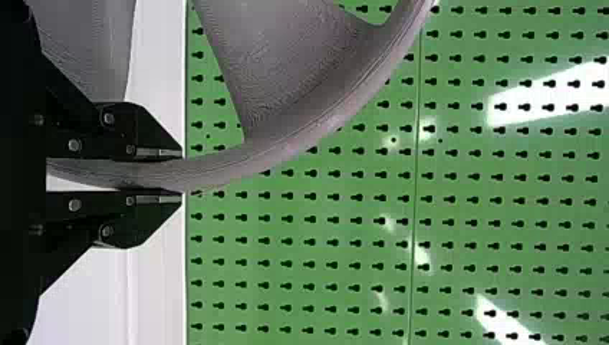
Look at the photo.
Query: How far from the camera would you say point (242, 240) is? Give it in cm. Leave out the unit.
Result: 68.2
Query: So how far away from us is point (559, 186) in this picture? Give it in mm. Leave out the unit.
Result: 652
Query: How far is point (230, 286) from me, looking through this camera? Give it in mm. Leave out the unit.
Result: 682
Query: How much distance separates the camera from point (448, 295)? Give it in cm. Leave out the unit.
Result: 66.9
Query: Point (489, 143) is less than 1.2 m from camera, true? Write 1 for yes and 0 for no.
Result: 1
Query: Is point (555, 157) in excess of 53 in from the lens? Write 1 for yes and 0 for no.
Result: 0
